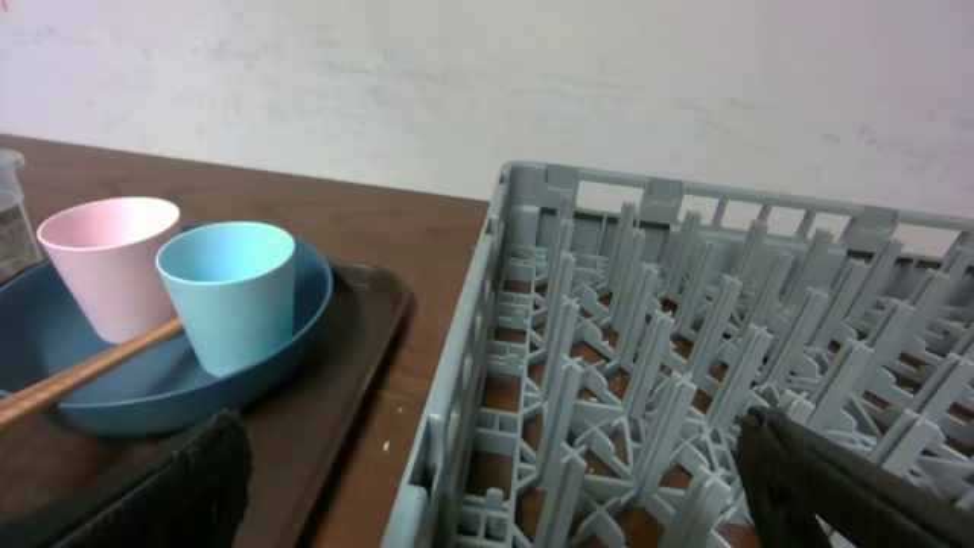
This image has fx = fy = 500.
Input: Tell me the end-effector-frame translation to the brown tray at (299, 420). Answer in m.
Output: left by 0.114 m, down by 0.138 m, forward by 0.165 m
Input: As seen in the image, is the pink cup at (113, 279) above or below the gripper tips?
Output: above
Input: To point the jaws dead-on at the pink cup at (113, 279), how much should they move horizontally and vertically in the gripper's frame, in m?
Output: left by 0.226 m, down by 0.057 m
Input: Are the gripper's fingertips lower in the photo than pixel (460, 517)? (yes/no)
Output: no
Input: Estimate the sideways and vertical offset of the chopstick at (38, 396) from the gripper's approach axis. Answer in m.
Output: left by 0.207 m, down by 0.076 m
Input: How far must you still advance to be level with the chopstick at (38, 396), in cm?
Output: 11.0 cm
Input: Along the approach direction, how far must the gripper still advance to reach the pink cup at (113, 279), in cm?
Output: 19.5 cm
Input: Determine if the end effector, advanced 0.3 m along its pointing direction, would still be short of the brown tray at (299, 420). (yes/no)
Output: no
